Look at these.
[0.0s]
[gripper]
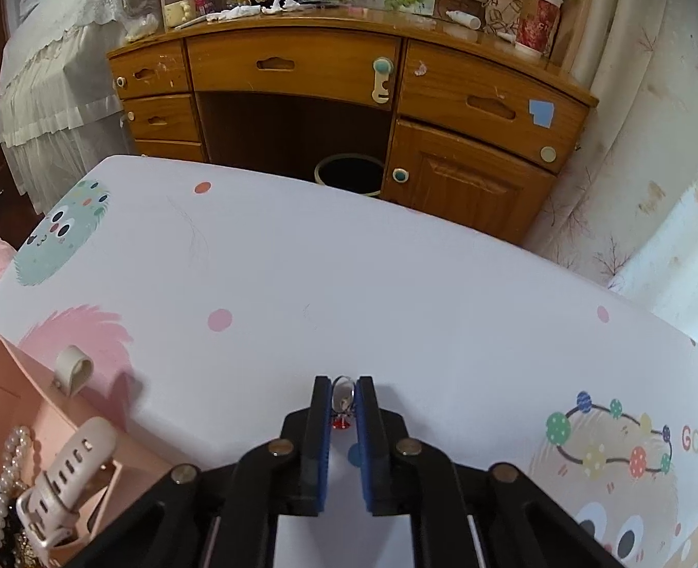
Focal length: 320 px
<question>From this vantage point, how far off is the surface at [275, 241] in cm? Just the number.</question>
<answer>17.6</answer>
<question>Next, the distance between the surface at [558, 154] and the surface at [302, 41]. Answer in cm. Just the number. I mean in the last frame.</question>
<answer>50.8</answer>
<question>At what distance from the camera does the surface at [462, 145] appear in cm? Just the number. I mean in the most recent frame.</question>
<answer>52.2</answer>
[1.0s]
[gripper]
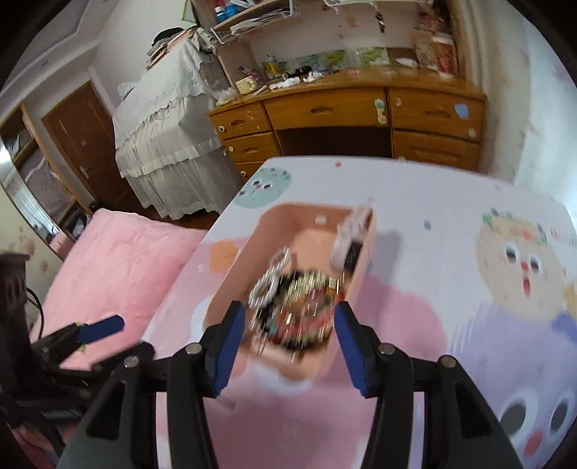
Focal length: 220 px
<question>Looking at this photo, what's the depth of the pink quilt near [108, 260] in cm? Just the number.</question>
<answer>71.6</answer>
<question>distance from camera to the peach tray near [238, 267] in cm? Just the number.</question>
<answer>23.7</answer>
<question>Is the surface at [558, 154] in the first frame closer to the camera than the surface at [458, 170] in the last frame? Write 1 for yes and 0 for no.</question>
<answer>0</answer>
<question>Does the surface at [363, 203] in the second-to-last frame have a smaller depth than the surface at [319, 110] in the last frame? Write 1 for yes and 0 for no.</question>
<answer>1</answer>
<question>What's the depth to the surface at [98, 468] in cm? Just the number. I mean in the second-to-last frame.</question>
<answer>5.6</answer>
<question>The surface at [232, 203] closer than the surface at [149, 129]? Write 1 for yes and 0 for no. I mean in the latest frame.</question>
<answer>1</answer>
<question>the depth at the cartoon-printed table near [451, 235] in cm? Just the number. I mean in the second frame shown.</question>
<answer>21.9</answer>
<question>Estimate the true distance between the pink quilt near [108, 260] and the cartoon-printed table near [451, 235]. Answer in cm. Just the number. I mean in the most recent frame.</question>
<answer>110.2</answer>
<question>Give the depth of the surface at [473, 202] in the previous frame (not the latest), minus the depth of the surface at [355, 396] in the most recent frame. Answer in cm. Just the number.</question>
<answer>45.2</answer>
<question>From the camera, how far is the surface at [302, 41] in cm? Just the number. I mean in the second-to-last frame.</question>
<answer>45.2</answer>
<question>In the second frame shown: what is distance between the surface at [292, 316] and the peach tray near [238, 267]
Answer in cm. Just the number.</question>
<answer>8.0</answer>
